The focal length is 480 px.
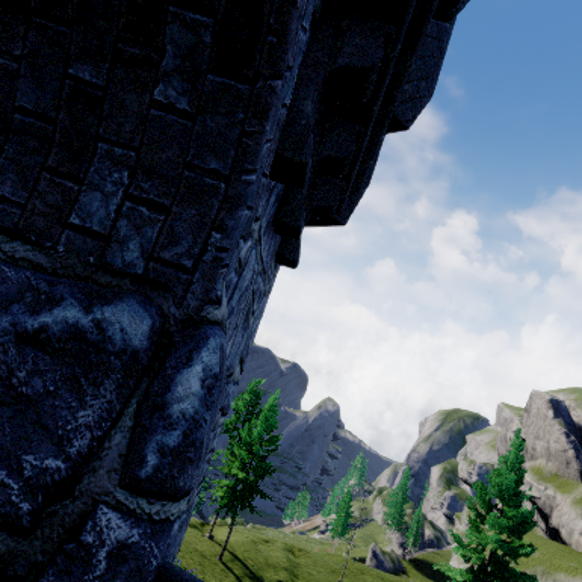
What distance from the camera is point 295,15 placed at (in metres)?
1.45

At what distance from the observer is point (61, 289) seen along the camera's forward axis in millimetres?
1676

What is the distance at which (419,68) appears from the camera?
218 inches

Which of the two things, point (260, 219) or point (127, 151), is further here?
point (260, 219)

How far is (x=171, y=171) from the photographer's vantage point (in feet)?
5.53

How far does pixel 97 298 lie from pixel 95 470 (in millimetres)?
565

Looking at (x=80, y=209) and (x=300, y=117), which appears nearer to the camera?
(x=80, y=209)

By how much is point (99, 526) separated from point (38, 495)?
0.22 m

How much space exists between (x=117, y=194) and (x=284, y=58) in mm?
752

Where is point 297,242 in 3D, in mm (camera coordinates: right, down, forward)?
(46, -436, 4182)

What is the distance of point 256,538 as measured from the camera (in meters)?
46.7

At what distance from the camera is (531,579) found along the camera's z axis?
90.4ft

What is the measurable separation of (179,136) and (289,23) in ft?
1.71

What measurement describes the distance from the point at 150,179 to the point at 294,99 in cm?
90

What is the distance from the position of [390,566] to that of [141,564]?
88.4 metres

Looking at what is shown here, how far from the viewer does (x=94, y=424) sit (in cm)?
161

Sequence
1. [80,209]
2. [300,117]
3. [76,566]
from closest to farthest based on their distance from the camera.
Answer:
1. [76,566]
2. [80,209]
3. [300,117]

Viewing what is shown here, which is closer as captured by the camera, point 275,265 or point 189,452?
point 189,452

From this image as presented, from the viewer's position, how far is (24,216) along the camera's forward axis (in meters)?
1.71

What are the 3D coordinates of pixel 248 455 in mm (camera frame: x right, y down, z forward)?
(-3372, 12663, 38478)

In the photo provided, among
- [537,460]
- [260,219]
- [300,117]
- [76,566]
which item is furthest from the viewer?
[537,460]

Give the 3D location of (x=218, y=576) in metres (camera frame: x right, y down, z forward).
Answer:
(-5.31, 20.40, 36.04)

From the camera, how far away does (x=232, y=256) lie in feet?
5.95
